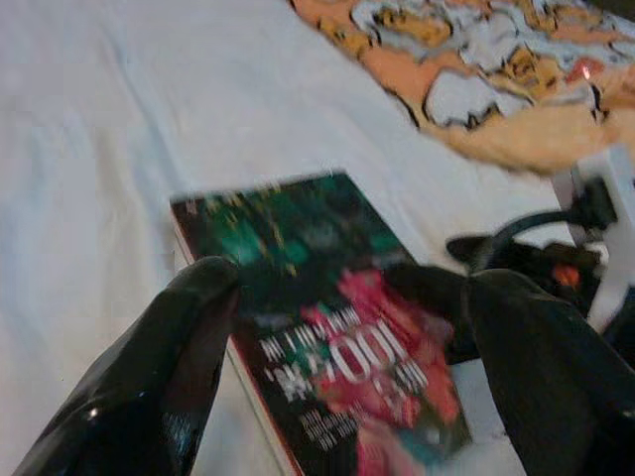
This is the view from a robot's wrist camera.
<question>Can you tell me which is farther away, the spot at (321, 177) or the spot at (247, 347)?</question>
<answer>The spot at (321, 177)</answer>
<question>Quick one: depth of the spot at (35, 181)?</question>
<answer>26.5 centimetres</answer>
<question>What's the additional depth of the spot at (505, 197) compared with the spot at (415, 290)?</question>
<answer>12.4 centimetres</answer>
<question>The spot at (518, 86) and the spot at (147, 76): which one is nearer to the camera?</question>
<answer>The spot at (147, 76)</answer>
